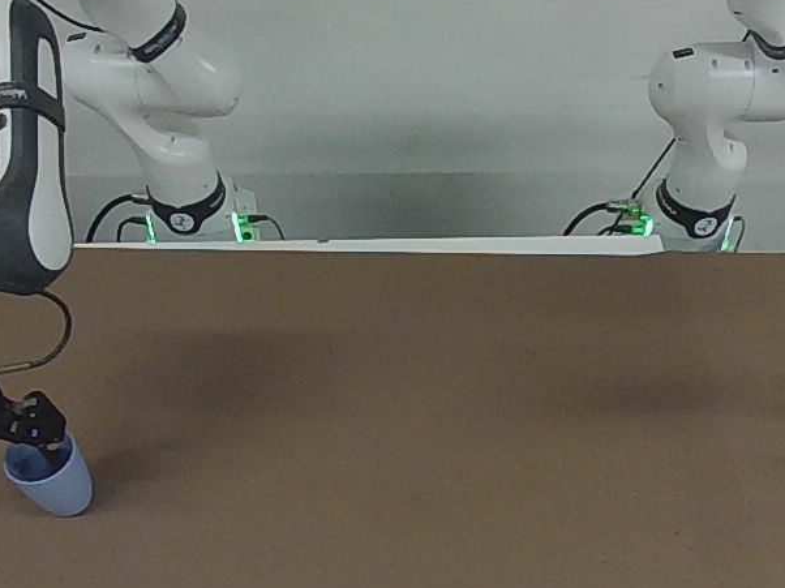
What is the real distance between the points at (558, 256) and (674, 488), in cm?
42.6
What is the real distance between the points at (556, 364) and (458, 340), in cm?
14.2
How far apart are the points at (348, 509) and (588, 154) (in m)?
1.221
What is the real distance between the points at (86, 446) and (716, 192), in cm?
99.4
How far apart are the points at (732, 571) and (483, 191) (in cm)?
125.4
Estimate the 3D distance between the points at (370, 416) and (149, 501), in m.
0.297
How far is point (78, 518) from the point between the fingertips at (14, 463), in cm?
10.9
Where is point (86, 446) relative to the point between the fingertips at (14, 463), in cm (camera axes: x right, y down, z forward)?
2.2, -1.2, 13.4
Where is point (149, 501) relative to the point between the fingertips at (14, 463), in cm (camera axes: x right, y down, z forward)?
11.6, 5.3, 9.5
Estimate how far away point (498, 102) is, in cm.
174.7
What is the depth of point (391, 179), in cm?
190.1
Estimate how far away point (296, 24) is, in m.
1.588
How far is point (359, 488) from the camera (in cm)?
100.0
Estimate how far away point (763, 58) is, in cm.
109.3
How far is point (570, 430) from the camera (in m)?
1.057
